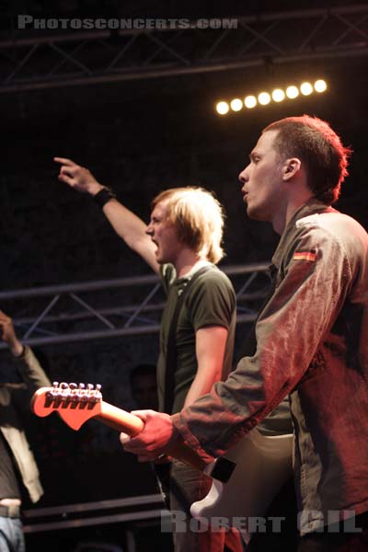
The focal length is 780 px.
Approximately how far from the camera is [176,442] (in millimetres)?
2047

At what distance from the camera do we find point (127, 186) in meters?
8.78

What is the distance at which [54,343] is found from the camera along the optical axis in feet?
21.1

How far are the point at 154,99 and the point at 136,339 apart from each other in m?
2.62

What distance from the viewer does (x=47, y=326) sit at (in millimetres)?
9039

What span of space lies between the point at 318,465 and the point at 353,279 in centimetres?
50

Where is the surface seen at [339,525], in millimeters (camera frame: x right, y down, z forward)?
(379, 610, 1903)

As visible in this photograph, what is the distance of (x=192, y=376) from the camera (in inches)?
123

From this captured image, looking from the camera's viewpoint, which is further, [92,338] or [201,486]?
[92,338]

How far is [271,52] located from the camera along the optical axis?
7027 millimetres

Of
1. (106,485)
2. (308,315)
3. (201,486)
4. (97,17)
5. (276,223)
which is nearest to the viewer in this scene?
(308,315)

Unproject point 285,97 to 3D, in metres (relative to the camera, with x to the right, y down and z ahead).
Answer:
(0.95, -1.66, 7.25)

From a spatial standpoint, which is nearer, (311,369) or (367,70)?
(311,369)

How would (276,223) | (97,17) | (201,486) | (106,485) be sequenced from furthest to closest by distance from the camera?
(97,17)
(106,485)
(201,486)
(276,223)

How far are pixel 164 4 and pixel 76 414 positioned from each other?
719cm

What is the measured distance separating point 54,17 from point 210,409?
648 centimetres

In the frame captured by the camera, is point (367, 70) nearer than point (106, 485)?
No

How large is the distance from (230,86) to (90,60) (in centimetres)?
159

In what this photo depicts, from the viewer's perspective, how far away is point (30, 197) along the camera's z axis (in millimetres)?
8844

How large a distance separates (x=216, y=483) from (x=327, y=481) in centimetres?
42

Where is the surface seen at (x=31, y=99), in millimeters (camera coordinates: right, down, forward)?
(-1622, -1877, 8305)

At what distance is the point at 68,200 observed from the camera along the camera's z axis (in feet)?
29.0

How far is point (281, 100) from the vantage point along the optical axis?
7.13 metres
